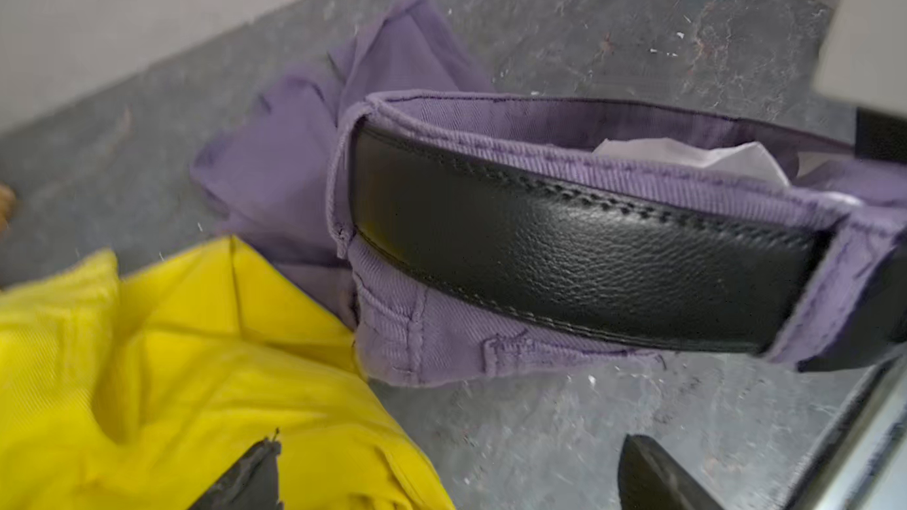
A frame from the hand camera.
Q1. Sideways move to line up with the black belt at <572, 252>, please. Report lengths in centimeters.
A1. right: 2.9 centimeters

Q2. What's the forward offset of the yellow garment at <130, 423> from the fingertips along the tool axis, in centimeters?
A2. around 12.3 centimeters

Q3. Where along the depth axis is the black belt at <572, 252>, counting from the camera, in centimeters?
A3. around 10.6 centimeters

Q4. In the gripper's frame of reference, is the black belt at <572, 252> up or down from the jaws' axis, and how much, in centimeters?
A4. up: 3.4 centimeters

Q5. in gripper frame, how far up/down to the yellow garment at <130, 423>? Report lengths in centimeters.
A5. down: 13.6 centimeters

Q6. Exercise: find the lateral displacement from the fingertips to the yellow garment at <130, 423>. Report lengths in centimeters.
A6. left: 19.5 centimeters

